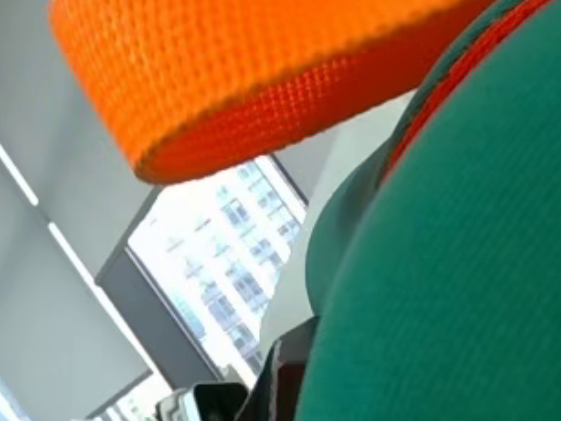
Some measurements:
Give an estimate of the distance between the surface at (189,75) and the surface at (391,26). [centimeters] approx. 2.0 cm
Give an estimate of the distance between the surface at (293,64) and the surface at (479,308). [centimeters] approx. 2.6 cm
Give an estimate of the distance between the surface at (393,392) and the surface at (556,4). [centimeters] approx. 3.5 cm
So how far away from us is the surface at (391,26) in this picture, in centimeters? approx. 6.8 cm
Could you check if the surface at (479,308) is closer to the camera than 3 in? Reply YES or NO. YES
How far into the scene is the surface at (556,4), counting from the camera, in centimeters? approx. 6.1 cm
